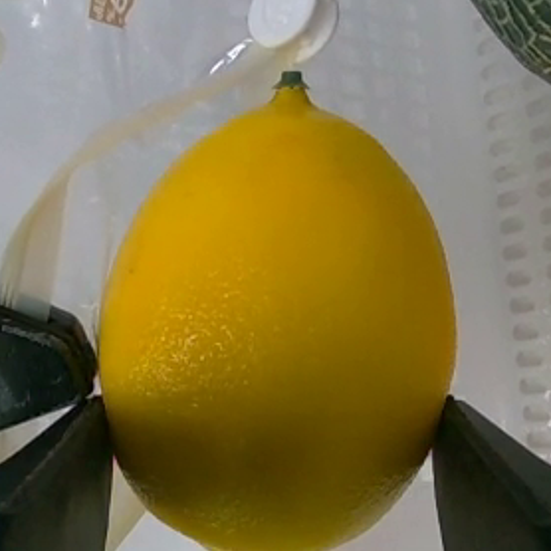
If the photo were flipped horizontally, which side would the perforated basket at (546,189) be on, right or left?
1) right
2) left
2
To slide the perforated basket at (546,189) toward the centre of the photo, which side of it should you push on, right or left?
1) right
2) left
1
